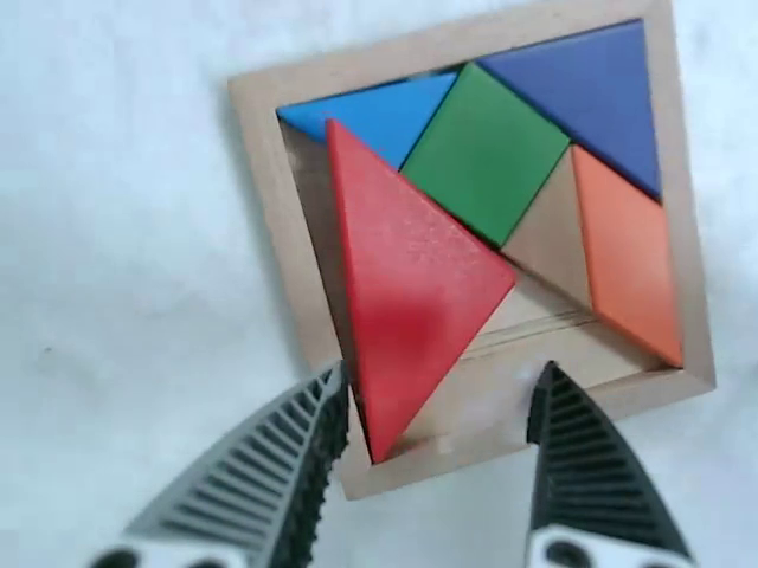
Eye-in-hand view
Question: Which side of the large red triangle at (404,284), left or right, should a spoon go if it must sit between the large red triangle at (404,284) and the dark blue triangle at (593,89) in the picture?
Answer: Right.

Question: Interpolating halfway from the dark blue triangle at (593,89) toward the large red triangle at (404,284), is the new point to the right or left of where you started?
Answer: Left.

Question: If I put my fingers on the right side of the orange parallelogram, from the camera's view, are they between the orange parallelogram and the green square?
Answer: No.

Question: Turn this picture upside down. Is the orange parallelogram then on the left or right of the green square?
Answer: Left.

